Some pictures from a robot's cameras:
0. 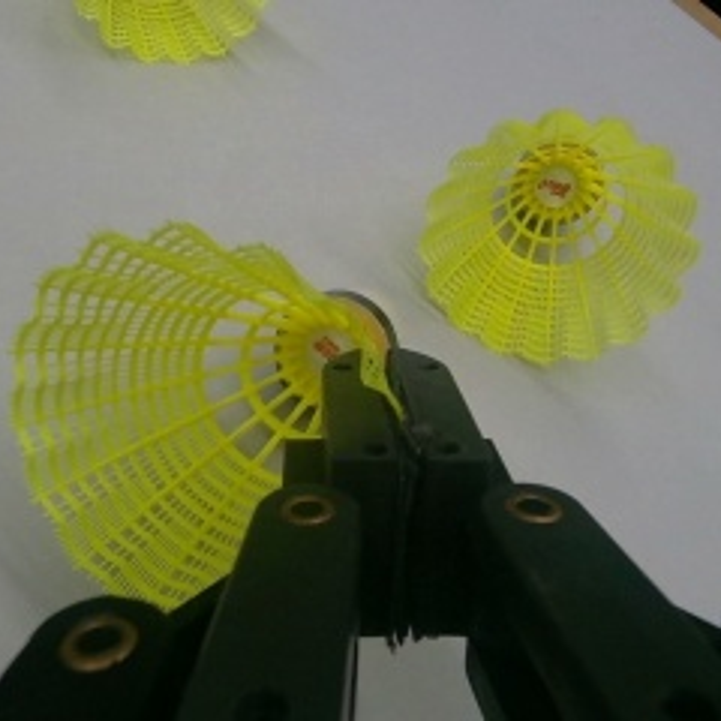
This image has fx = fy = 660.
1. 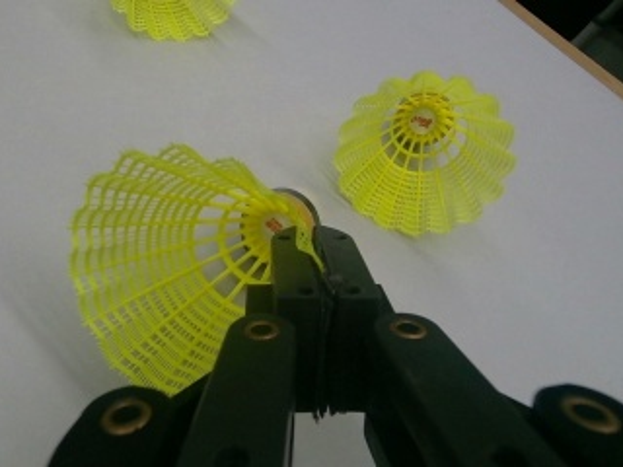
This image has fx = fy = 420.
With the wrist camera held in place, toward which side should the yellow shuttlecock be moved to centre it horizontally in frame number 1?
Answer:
left
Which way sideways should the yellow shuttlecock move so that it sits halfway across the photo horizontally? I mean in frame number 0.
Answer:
left
